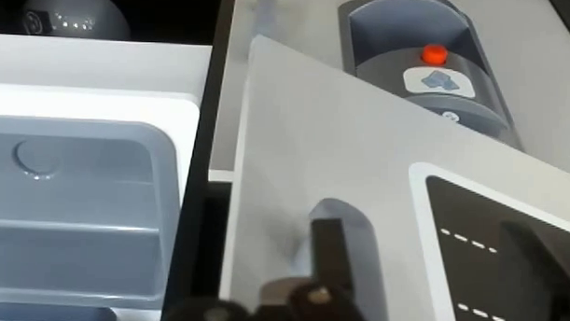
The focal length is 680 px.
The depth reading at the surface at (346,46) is 51.1 centimetres.
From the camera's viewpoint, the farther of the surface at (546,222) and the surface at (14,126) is the surface at (14,126).
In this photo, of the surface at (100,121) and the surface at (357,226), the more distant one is the surface at (100,121).
